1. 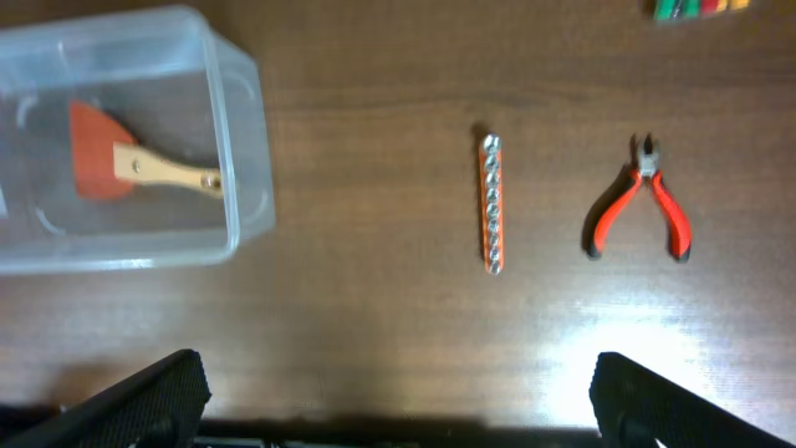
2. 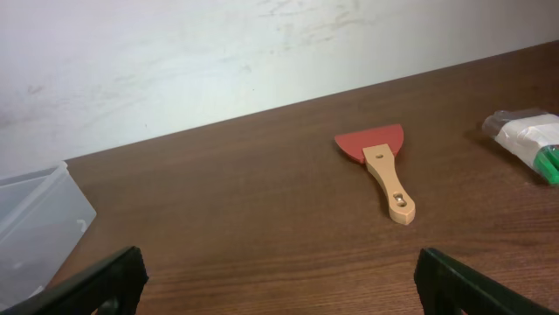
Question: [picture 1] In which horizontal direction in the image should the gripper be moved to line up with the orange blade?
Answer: Left.

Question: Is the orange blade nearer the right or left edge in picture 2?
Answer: Right.

